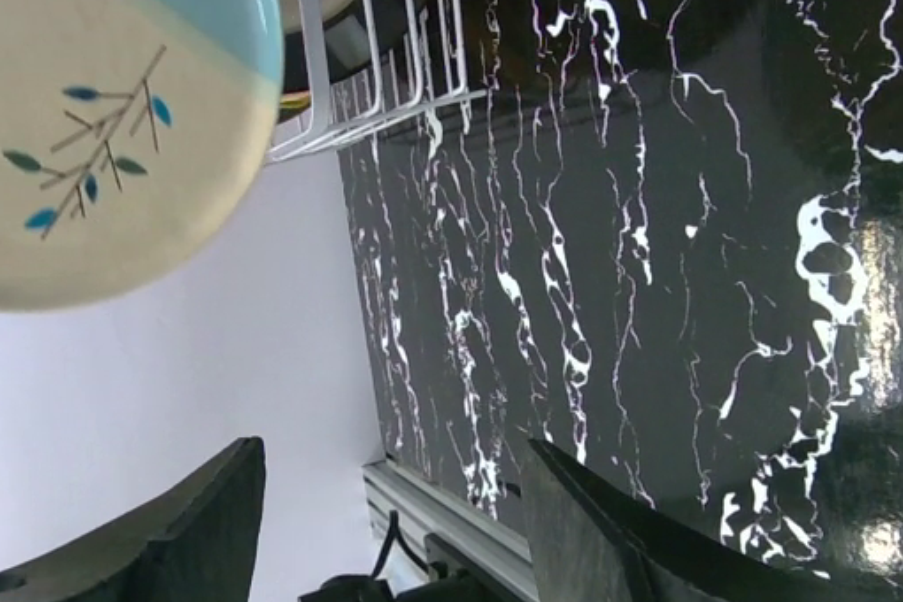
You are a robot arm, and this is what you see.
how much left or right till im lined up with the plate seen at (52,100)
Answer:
13.4 cm left.
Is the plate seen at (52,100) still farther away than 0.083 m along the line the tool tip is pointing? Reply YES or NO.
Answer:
YES.
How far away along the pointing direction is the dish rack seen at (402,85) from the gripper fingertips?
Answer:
Roughly 40.5 cm.
